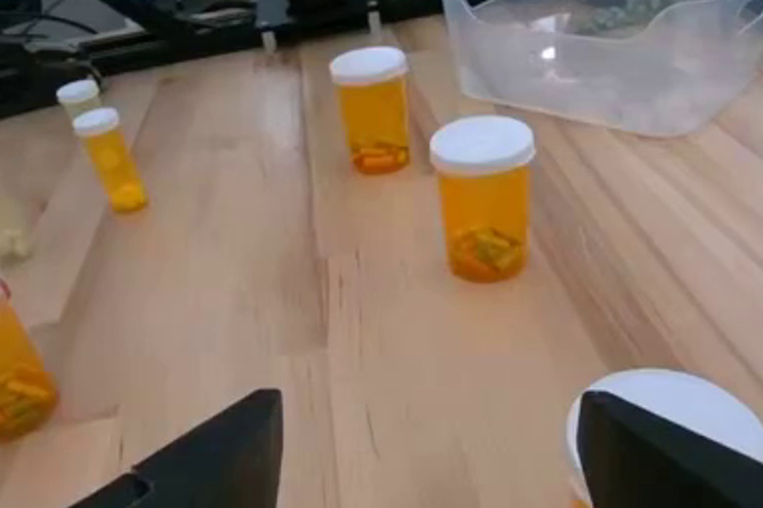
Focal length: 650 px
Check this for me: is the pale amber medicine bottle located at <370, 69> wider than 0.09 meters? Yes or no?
No

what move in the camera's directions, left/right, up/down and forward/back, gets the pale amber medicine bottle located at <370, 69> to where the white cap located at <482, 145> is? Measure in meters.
right 0.049, down 0.067 and back 0.094

